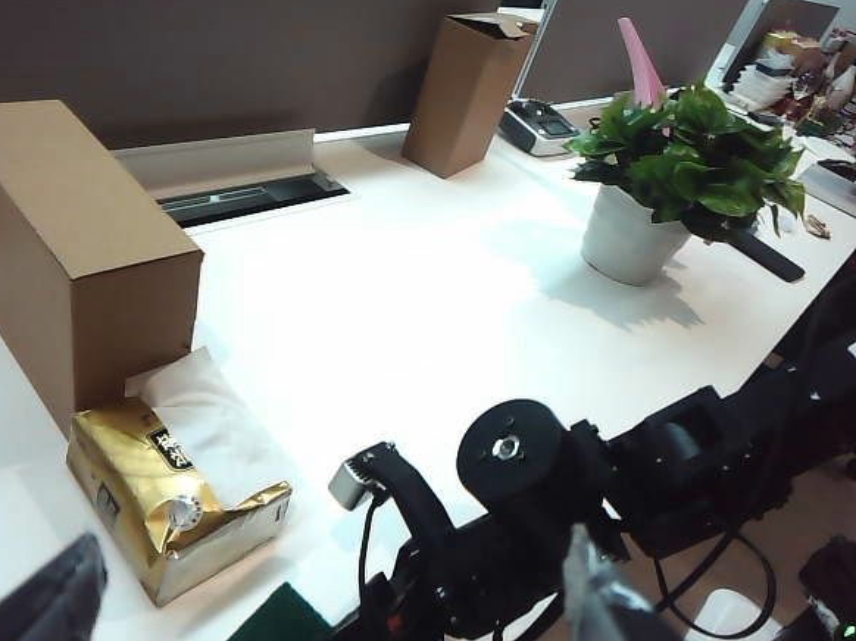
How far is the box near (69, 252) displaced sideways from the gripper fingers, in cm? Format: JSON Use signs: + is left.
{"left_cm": 20.4}
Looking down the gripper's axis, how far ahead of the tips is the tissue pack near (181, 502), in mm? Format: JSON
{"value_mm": 249}
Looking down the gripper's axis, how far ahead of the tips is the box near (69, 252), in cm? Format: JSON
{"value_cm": 32.1}
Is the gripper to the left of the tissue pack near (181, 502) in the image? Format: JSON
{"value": false}
